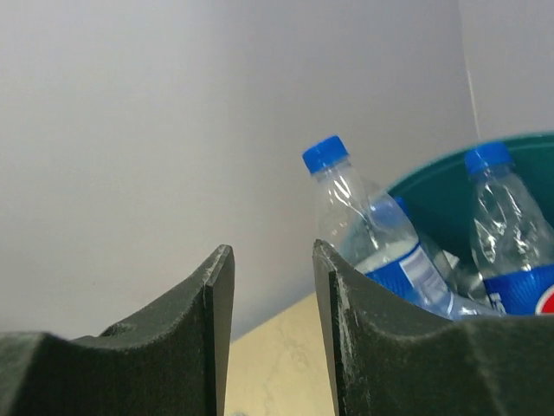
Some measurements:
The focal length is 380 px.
Please tell me whether the point at (256, 124) or the point at (93, 29) is farther from the camera. Answer: point at (256, 124)
Could you estimate how far the point at (117, 291) is from the camera (inches)? Leave out the unit. Answer: 21.5
depth from camera for the point at (195, 28)
In inches, please. Leave out the unit. Answer: 17.8
How much distance lies between the point at (195, 28) and the point at (93, 29), point to point (inches)? Leave out the unit. Answer: 4.5
Calculate the distance from the point at (81, 224) to the point at (256, 124). In inches, please. Leave out the unit. Answer: 10.7
From the camera, how far is the point at (265, 45) (inches)? Leave out the unit. Answer: 19.1
